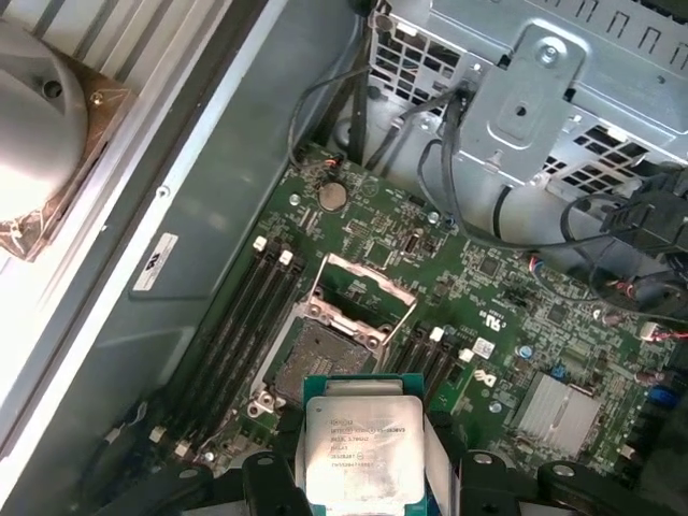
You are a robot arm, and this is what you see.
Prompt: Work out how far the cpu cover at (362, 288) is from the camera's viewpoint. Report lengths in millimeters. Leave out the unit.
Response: 305

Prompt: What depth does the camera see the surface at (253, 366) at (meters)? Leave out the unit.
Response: 0.303

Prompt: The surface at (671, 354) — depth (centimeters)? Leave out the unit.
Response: 29.8

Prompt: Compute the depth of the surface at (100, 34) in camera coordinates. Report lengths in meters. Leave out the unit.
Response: 0.352

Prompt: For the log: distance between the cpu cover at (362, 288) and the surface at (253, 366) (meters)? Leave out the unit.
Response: 0.095

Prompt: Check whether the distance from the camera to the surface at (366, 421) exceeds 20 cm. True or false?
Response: False

